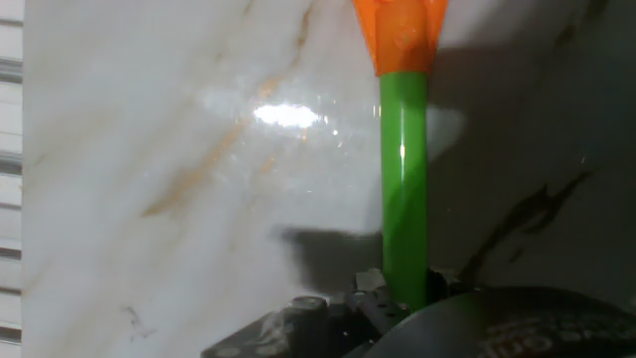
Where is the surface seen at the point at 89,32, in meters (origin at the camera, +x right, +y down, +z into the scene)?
(-0.124, -0.079, 0.238)

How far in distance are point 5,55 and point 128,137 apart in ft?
0.264

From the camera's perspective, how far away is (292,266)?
248 mm

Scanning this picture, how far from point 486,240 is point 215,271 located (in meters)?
0.149

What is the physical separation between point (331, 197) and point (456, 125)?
7.5 cm

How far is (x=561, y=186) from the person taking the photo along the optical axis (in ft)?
0.767

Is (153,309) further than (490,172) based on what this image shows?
Yes

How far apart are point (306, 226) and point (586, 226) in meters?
0.147

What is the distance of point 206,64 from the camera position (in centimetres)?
23.6

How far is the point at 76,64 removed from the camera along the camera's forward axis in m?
0.241

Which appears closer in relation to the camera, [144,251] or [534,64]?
[534,64]

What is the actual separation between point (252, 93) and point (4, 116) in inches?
5.49

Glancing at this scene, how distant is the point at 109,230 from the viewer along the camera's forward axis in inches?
9.93

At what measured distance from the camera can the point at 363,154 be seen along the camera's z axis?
23.8 centimetres

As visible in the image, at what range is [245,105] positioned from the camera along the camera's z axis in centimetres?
23.8

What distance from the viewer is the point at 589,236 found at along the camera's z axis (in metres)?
0.237

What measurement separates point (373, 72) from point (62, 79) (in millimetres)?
166

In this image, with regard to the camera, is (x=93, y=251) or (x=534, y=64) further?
(x=93, y=251)

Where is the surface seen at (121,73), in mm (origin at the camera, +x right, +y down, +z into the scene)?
(-108, -58, 240)

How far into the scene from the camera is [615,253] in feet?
0.777

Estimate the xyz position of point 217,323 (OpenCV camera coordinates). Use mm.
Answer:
(-61, 80, 255)
